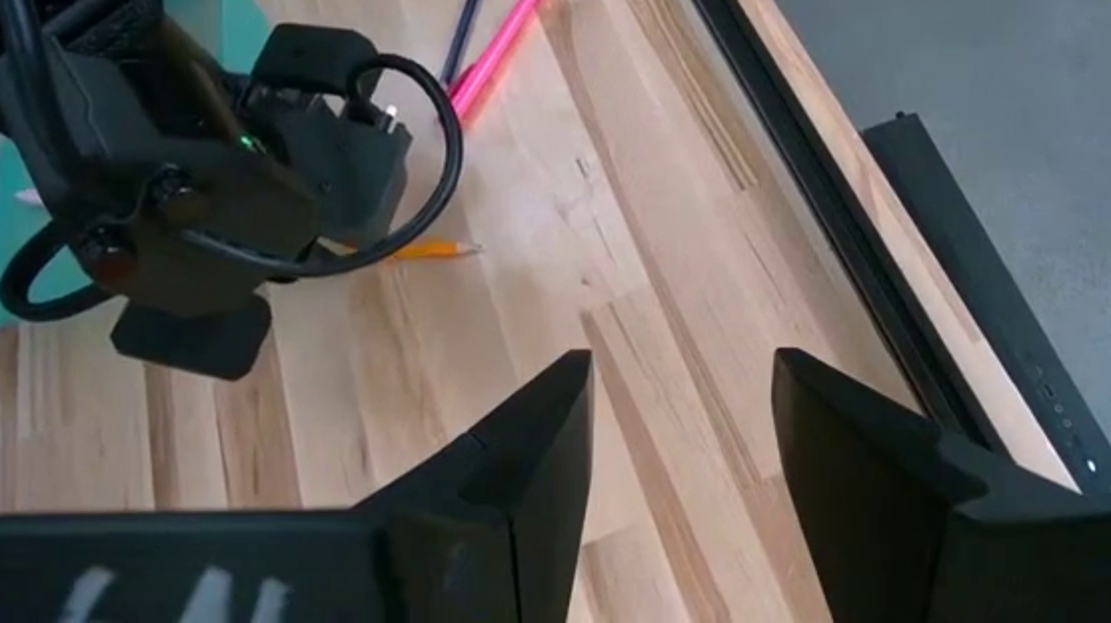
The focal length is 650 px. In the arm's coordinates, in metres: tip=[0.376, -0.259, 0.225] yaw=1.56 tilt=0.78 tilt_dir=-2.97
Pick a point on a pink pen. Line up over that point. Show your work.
Pink pen: pixel (472, 84)
Spot straight below the gripper: (732, 485)
Error right in the image ≈ -0.155 m
Error up in the image ≈ 0.248 m
Image right, in the arm's axes = (cos(yaw), sin(yaw)) = (cos(1.56), sin(1.56)) = (0.011, 1.000)
Image up, in the arm's axes = (-sin(yaw), cos(yaw)) = (-1.000, 0.011)
Move = error right × image right + error up × image up = -0.155 × (0.011, 1.000) + 0.248 × (-1.000, 0.011) = (-0.250, -0.152) m
Goal = tip + move = (0.376, -0.259) + (-0.250, -0.152) = (0.126, -0.411) m
Distance to move = √((-0.250)² + (-0.152)²) = 0.293 m
Lined up already (within 0.02 m)? 0.293 ≥ 0.02, so no
